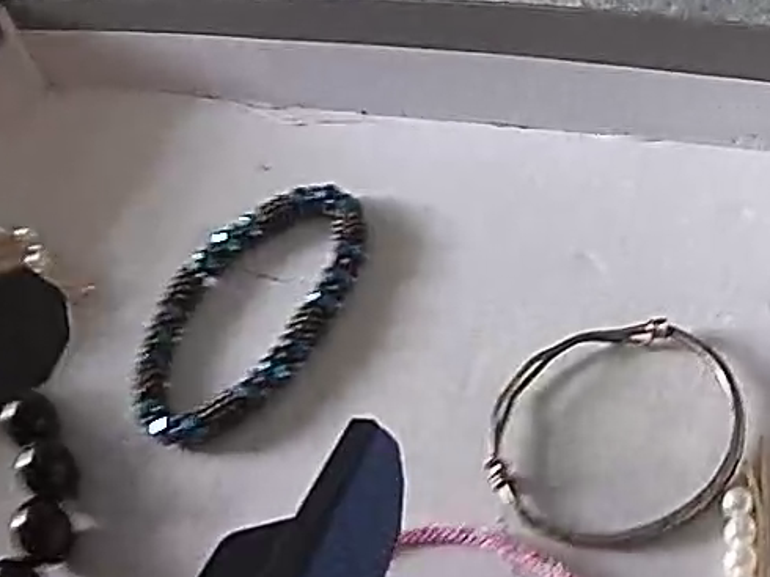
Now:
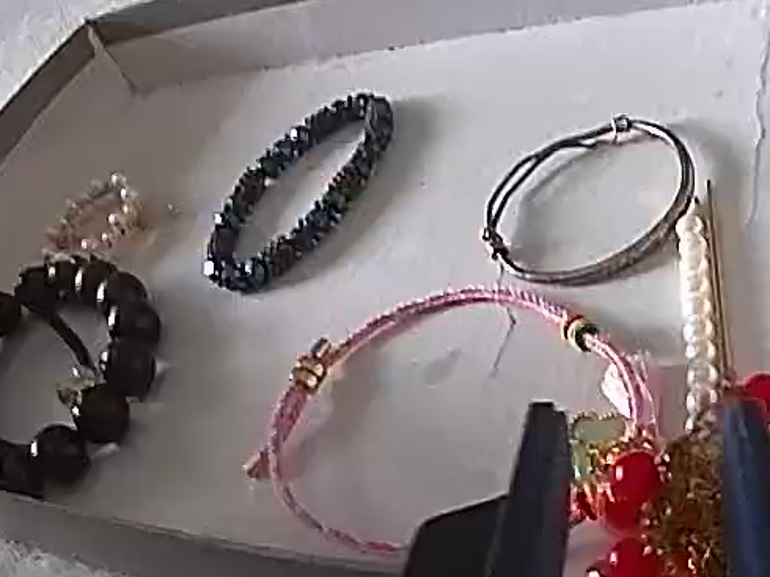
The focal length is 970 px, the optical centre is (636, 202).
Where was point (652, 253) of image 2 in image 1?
[690, 525]
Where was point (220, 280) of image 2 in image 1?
[151, 429]
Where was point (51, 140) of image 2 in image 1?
out of view
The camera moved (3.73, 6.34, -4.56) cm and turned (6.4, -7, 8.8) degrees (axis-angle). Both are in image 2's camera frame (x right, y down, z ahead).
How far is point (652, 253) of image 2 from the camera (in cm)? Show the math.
Same point in image 1: (690, 525)
Lens distortion: too large to triangulate
Depth ≈ 20.8 cm
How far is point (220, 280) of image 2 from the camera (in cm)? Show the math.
Same point in image 1: (151, 429)
Lens distortion: too large to triangulate
Depth ≈ 23.8 cm
